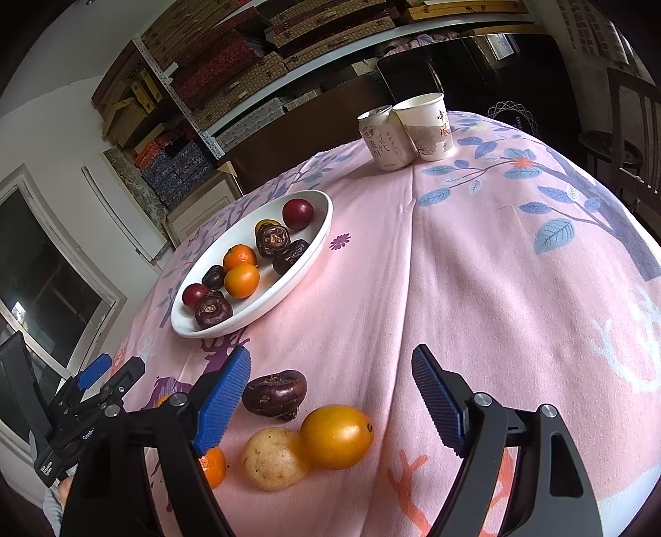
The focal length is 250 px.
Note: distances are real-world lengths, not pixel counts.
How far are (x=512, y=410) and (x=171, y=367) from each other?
0.355 meters

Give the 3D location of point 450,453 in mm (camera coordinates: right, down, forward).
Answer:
(58, 85, 95)

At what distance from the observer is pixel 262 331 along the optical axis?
236 mm

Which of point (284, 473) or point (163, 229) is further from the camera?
point (163, 229)

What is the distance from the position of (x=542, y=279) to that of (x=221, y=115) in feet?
4.508

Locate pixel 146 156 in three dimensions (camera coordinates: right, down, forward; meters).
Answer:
(-1.209, -0.814, 1.178)

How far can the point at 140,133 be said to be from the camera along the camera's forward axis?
1.069m

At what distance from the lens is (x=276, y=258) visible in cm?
25.2

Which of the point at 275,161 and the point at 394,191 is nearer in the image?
the point at 394,191

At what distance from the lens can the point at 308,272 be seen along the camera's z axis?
0.262 meters

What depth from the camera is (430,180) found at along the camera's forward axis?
0.872ft

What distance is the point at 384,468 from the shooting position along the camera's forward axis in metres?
0.105

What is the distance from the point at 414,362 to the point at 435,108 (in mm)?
292

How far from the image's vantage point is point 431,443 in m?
0.104

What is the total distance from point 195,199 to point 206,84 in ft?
2.158

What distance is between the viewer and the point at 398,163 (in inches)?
12.78

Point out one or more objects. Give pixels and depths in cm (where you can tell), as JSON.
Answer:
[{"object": "dark water chestnut", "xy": [275, 393]}, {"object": "drink can", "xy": [386, 139], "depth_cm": 30.2}, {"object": "pink tablecloth", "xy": [475, 269], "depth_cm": 15.9}, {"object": "pale yellow fruit", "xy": [273, 457], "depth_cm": 11.1}]

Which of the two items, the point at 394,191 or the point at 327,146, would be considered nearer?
the point at 394,191
